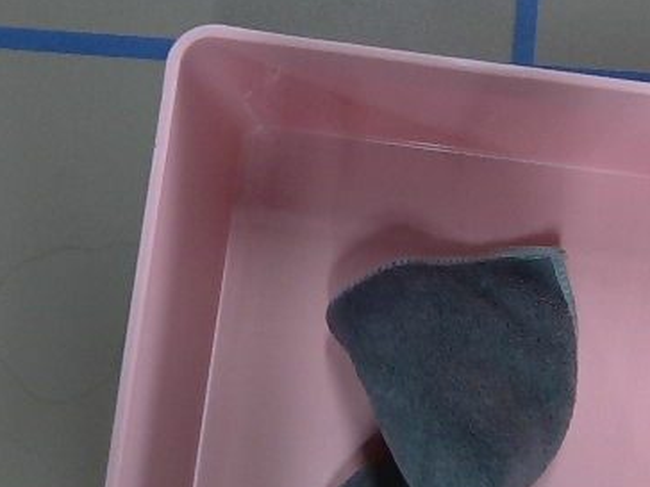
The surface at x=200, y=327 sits 35 centimetres from the camera.
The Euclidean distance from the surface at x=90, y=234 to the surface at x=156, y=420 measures 11 centimetres.
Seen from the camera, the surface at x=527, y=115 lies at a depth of 31 centimetres.
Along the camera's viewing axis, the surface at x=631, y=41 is 37 centimetres out.
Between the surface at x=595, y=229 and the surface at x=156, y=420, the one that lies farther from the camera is the surface at x=595, y=229.
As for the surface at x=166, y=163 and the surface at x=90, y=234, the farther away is the surface at x=90, y=234.
